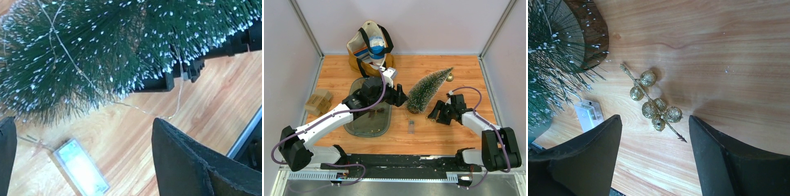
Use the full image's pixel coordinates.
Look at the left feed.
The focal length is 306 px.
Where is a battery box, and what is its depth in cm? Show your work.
Location: (81, 170)
Edge pixels: (70, 179), (94, 162)
Size in the image = sqrt((94 - 70)^2 + (179 - 162)^2) = 29 px
Actual size: about 3.5 cm
Distance from the camera = focal length * actual size / size in the image = 306 * 3.5 / 29 = 36.9 cm
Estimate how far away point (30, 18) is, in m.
0.213
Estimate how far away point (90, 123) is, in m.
0.403
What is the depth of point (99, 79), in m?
0.207
